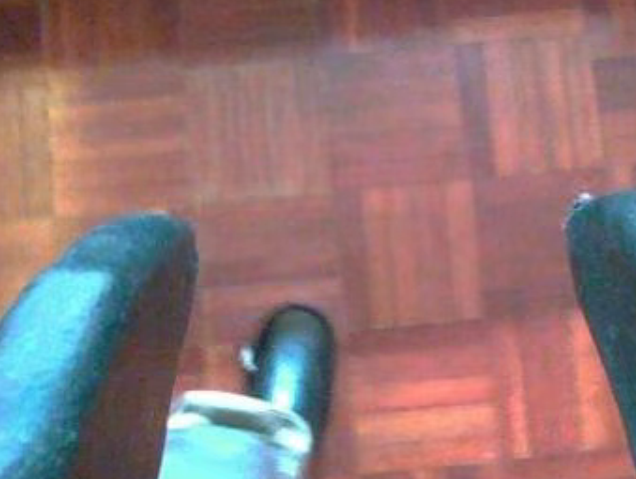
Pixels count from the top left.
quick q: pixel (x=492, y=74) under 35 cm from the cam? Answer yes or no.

No

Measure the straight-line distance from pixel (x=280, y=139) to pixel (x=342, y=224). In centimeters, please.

9.6

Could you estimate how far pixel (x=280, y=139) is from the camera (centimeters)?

68.8

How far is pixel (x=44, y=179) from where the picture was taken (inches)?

27.9

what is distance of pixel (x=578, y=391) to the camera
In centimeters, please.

65.7

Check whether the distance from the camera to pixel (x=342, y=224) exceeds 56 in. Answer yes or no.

No

